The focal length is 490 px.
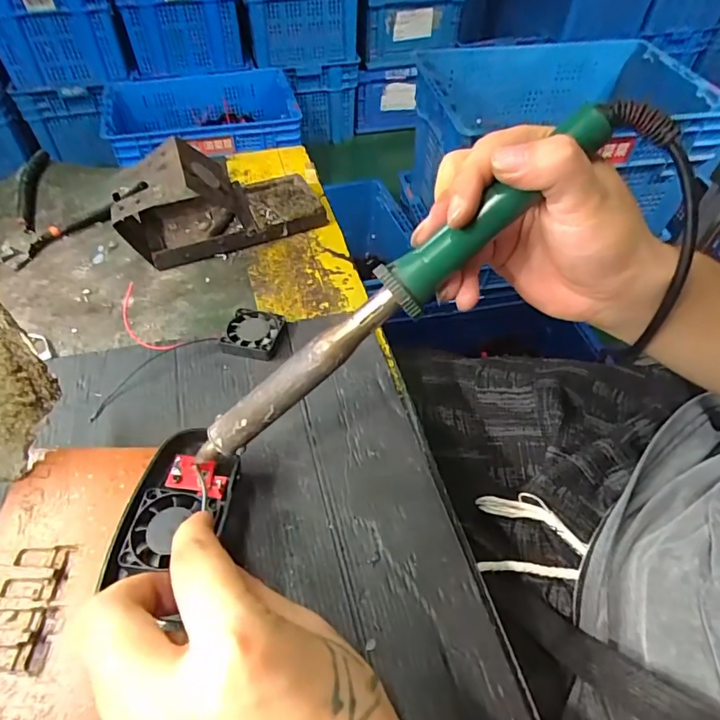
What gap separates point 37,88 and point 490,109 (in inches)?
55.59

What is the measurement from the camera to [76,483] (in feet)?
0.916

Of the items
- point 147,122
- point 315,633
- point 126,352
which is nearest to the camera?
point 315,633

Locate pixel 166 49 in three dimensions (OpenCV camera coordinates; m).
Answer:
(-0.615, -0.986, 1.570)

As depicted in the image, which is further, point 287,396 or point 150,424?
point 150,424

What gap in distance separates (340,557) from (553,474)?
7.24 inches

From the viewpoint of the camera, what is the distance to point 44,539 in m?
0.259

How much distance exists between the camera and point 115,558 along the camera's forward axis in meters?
0.236

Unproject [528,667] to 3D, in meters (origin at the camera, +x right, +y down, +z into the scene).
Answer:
(0.108, 0.197, 0.317)

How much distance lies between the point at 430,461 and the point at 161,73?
70.06 inches

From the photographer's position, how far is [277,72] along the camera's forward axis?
1.662 metres

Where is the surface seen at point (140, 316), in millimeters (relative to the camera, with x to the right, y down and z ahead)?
(-175, -35, 395)

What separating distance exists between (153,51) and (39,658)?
1815 mm

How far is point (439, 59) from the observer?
1.047 metres

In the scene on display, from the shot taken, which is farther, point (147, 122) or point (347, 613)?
point (147, 122)

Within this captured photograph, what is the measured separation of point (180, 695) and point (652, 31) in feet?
8.105

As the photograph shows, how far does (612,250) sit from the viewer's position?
23.3 cm

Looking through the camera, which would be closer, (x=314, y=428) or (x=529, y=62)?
(x=314, y=428)

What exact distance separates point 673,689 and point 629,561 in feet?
0.258

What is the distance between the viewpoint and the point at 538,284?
0.920 feet

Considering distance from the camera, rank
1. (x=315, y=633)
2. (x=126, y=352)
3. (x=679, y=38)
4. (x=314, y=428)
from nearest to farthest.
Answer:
(x=315, y=633)
(x=314, y=428)
(x=126, y=352)
(x=679, y=38)

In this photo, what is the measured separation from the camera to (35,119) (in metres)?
1.630

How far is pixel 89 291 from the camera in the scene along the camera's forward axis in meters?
0.413
